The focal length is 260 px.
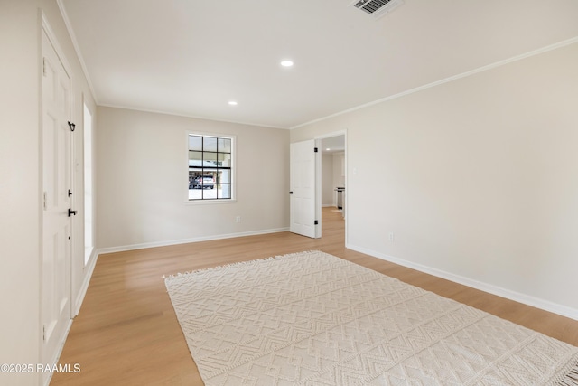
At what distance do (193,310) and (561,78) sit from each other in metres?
4.12

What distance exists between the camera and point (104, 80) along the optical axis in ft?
11.2

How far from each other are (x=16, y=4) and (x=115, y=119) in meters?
3.93

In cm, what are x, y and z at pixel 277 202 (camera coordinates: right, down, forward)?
(-27, 22, 642)

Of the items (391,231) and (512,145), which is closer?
(512,145)

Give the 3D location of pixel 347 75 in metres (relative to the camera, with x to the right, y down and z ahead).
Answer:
(0.71, -1.43, 3.22)

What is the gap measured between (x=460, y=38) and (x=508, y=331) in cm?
256

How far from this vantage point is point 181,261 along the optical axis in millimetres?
4090

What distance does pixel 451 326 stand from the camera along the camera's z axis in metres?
2.25

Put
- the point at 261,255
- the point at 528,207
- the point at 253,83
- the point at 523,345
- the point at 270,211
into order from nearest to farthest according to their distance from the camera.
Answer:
the point at 523,345 → the point at 528,207 → the point at 253,83 → the point at 261,255 → the point at 270,211

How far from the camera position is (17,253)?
1164 mm

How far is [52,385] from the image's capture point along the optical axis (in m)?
1.61

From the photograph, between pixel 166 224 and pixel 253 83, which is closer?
pixel 253 83

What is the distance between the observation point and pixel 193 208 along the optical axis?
5.36 m

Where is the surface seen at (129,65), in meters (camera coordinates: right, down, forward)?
(-1.79, -1.43, 2.97)

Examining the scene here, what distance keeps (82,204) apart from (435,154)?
171 inches

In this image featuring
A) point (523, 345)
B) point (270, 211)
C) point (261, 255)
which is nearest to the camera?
point (523, 345)

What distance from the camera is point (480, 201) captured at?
3.07 m

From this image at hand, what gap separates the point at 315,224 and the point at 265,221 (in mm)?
1244

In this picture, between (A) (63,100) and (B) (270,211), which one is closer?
(A) (63,100)

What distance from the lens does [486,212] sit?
3.02 m

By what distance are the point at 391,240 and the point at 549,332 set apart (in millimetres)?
2035

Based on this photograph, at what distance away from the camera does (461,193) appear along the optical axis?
10.6ft
